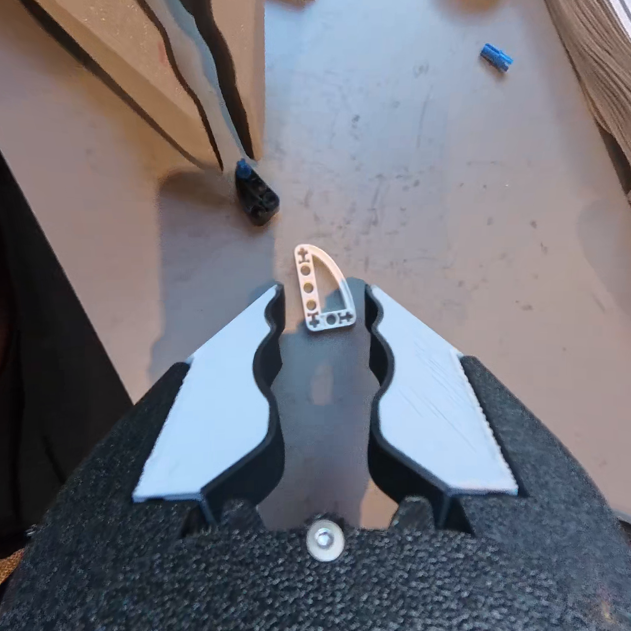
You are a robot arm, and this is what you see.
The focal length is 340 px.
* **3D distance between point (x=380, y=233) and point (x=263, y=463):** 12.4 centimeters
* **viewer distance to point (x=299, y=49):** 15.7 centimeters
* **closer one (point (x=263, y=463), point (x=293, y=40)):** point (x=263, y=463)
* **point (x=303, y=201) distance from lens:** 15.8 centimeters
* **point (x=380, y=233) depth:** 16.2 centimeters
